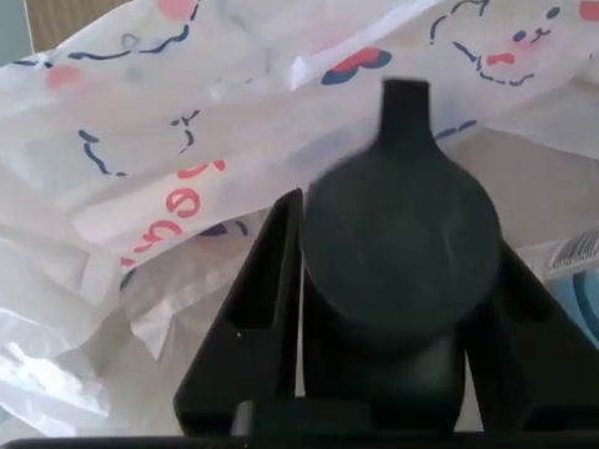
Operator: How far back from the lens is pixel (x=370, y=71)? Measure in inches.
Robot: around 6.0 inches
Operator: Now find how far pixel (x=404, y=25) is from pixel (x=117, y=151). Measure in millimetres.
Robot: around 110 millimetres
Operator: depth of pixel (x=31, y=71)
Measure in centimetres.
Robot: around 11.9 centimetres
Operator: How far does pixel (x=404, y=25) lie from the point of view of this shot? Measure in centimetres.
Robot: around 14.6 centimetres
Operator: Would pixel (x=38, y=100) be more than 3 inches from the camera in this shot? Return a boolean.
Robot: true
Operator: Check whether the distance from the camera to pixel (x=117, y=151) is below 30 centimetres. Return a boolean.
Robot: true
